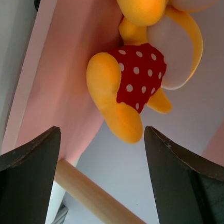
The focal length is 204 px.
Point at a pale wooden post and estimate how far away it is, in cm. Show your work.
Position in the image: (92, 195)
Endpoints: (88, 209), (104, 190)
Apparent size = sqrt((104 - 88)^2 + (209 - 190)^2) = 25 px
True size: about 2.9 cm
Distance = focal length * true size / apparent size = 204 * 2.9 / 25 = 23.7 cm
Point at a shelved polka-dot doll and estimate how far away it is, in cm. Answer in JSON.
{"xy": [140, 76], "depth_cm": 21.2}
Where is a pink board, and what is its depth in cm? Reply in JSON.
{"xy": [71, 53], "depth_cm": 17.7}
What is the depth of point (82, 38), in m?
0.18
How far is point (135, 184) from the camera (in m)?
0.42
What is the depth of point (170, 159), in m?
0.09
